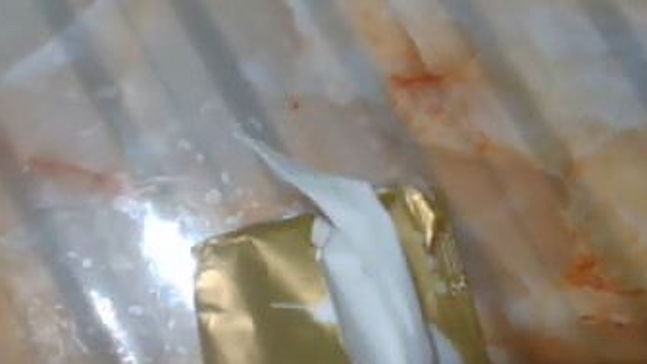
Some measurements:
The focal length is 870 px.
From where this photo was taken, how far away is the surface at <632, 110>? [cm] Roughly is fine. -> It's roughly 34 cm from the lens.
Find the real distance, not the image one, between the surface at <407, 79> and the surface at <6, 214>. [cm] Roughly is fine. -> My estimate is 16 cm.
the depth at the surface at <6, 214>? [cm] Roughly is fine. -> 32 cm.
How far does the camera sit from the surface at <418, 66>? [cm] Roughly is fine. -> It's about 34 cm away.
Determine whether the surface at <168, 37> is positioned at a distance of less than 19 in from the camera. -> yep
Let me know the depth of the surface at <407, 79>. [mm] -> Roughly 334 mm.
